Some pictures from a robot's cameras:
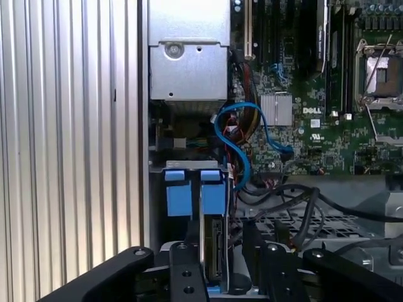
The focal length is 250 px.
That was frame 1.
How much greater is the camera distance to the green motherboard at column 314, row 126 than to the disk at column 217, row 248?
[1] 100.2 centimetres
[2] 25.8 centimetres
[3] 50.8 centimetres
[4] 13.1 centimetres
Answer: [4] 13.1 centimetres
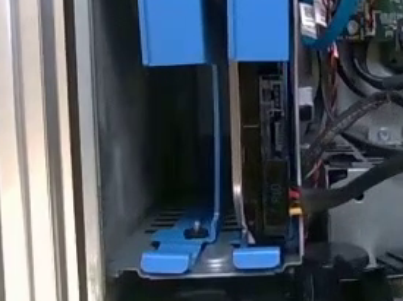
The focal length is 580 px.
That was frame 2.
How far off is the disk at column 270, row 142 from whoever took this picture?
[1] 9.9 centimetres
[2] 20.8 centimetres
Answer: [2] 20.8 centimetres
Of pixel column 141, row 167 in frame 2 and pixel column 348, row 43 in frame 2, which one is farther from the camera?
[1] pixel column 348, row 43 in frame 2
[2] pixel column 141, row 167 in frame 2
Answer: [1] pixel column 348, row 43 in frame 2
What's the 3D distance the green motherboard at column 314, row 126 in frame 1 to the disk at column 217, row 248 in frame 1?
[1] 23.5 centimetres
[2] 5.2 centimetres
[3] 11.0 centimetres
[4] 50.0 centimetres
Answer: [1] 23.5 centimetres
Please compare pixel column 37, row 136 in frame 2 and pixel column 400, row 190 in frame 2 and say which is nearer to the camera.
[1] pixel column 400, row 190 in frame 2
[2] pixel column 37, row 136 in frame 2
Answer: [1] pixel column 400, row 190 in frame 2
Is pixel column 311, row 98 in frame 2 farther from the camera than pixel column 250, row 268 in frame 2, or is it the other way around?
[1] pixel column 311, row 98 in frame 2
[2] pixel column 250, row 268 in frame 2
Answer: [1] pixel column 311, row 98 in frame 2
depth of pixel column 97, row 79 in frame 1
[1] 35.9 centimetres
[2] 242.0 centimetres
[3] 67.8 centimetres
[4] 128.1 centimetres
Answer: [1] 35.9 centimetres
